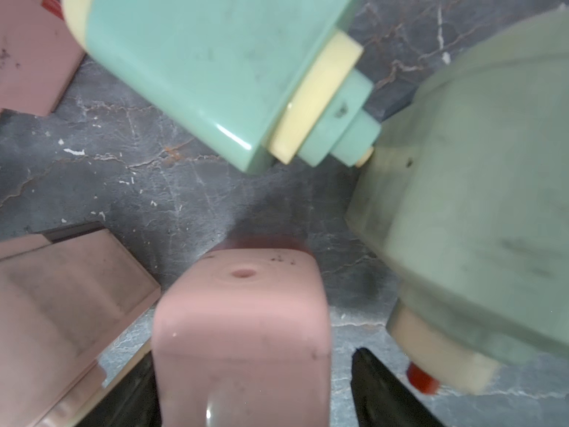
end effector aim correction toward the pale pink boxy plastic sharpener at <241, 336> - 0.01 meters to the left / 0.03 meters up
